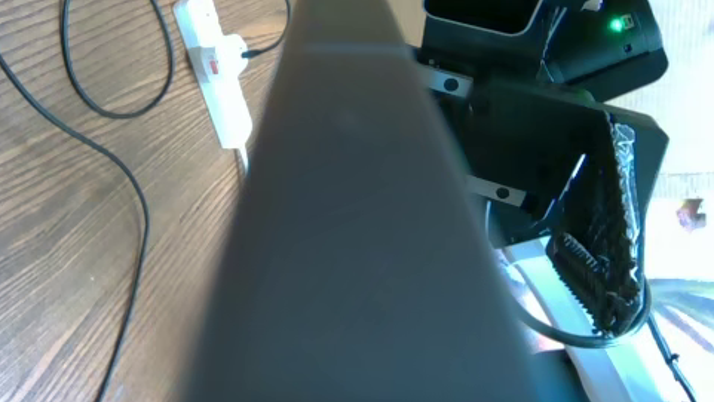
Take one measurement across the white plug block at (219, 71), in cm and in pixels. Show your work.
Real span ≈ 6.7 cm
Endpoints: (198, 79), (247, 61)
Span in pixels = √((247 - 198)² + (79 - 61)²) = 52 px
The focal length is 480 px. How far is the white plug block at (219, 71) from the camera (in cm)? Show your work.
Distance from the camera = focal length · real span / span in pixels = 480 · 6.7 / 52 = 61.8 cm
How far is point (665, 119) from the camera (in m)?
0.79
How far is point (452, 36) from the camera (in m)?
0.20
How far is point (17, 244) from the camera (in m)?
0.38
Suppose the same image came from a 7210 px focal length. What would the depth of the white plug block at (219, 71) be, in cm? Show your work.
Distance from the camera = focal length · real span / span in pixels = 7210 · 6.7 / 52 = 929.0 cm
